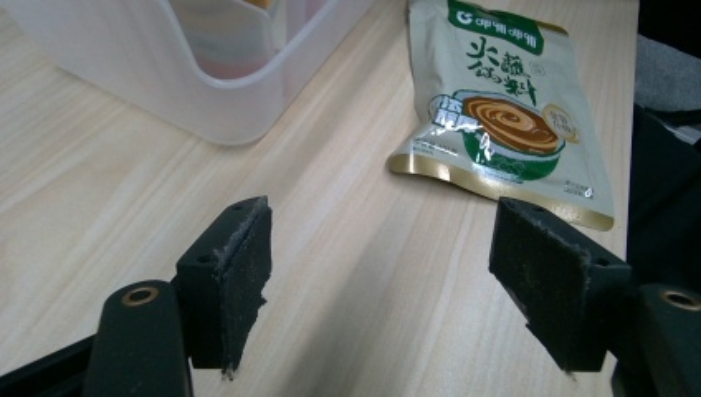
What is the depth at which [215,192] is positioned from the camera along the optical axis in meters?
0.169

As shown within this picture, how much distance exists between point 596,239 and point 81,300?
23.6 cm

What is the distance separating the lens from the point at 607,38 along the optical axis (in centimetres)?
28.4

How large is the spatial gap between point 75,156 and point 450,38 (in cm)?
22.1

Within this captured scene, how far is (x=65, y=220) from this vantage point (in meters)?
0.152

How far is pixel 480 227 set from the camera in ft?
0.590

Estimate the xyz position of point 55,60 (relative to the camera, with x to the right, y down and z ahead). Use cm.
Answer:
(-14.7, -6.9, 17.8)

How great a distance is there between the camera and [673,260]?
0.872ft

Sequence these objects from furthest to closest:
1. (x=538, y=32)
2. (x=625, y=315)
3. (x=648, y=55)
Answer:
1. (x=648, y=55)
2. (x=538, y=32)
3. (x=625, y=315)

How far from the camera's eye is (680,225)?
281 millimetres

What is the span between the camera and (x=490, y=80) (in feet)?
0.717

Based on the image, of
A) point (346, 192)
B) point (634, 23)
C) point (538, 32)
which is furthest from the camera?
point (634, 23)

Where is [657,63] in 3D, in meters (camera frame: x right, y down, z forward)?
(1.207, -0.532, 1.403)

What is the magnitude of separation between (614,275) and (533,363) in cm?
10.4

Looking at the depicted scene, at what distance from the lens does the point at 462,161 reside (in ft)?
0.604

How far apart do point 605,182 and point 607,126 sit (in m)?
0.052

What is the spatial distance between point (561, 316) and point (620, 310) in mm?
10

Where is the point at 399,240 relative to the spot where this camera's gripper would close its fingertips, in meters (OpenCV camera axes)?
(0.013, 0.012, 0.057)

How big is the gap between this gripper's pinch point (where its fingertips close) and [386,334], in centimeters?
6.0

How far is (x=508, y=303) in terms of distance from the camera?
162 mm

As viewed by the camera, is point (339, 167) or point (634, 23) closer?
point (339, 167)

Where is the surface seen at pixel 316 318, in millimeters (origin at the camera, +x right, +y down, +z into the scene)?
(-14, 49, 147)

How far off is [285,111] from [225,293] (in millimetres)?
144

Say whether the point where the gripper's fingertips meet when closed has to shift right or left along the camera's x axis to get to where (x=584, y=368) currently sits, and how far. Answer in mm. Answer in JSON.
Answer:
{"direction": "right", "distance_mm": 38}

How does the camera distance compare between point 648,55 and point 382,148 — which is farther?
point 648,55

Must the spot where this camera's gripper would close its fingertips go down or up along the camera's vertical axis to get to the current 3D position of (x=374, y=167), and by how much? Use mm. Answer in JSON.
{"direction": "up", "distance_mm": 24}

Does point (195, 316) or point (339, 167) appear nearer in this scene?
point (195, 316)
